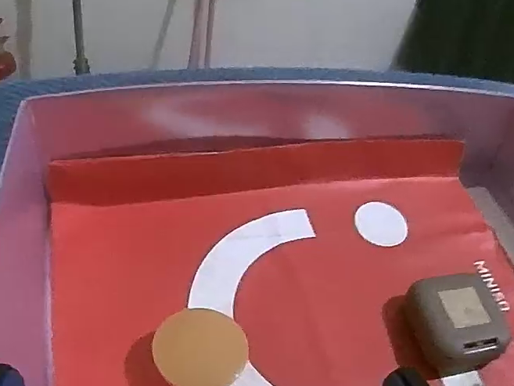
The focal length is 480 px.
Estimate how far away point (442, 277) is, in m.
0.217
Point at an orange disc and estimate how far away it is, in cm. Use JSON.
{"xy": [197, 345], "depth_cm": 18.7}
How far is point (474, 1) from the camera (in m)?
1.162
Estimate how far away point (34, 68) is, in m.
1.348
